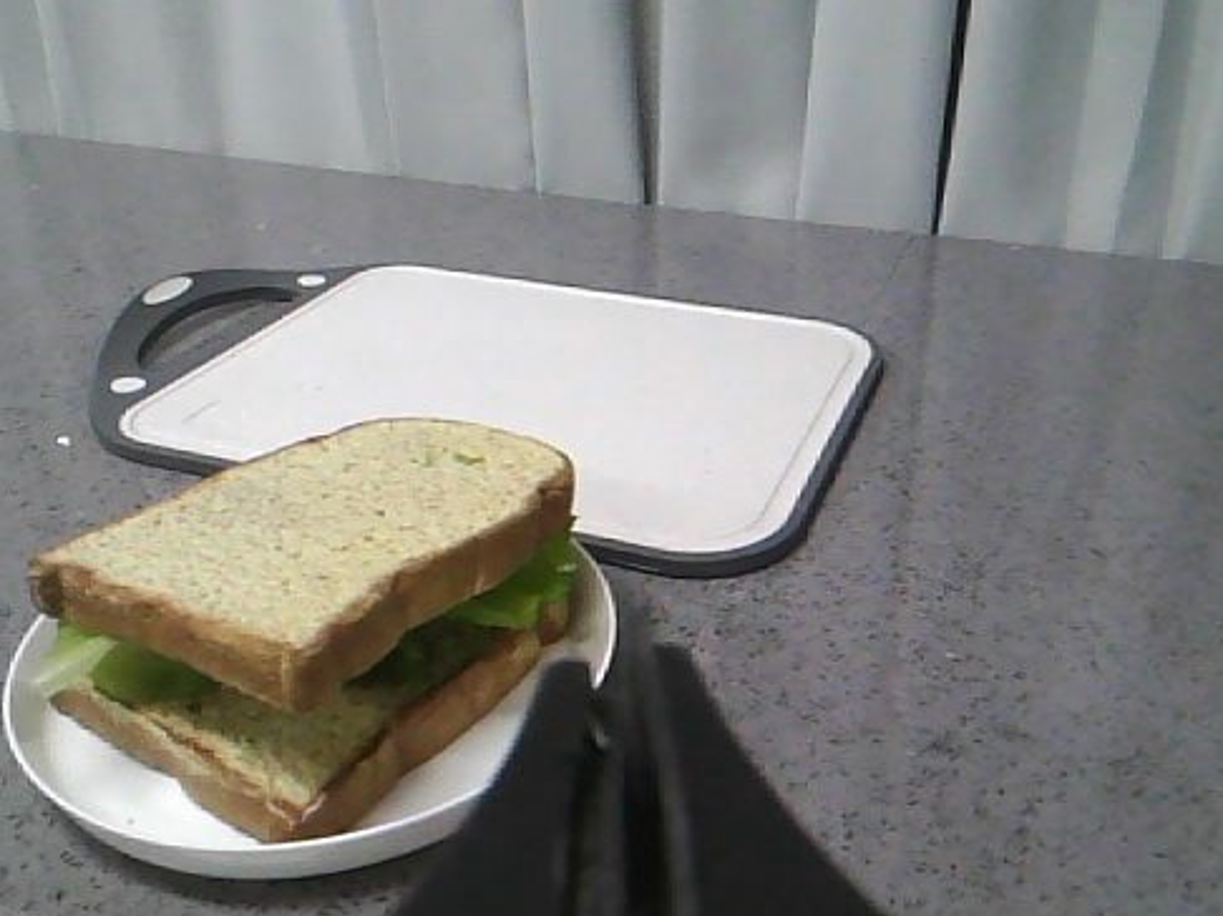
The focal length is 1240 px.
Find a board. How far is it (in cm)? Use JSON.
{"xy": [532, 376], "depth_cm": 59.5}
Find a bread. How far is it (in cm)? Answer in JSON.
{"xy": [315, 544], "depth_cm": 34.9}
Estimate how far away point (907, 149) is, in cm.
78.3
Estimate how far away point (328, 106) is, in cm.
93.0
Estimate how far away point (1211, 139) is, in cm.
71.1
